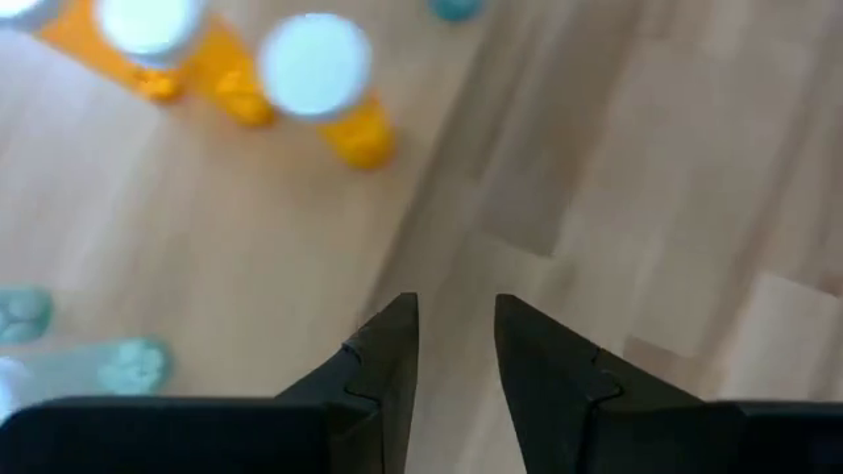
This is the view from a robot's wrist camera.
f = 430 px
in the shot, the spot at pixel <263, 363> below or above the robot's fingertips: below
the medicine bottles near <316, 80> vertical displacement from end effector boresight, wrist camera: up: 5.6 cm
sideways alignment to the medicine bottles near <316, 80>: left: 3.7 cm
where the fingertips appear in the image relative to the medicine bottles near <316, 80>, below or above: below
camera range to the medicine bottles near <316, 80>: 10.4 cm
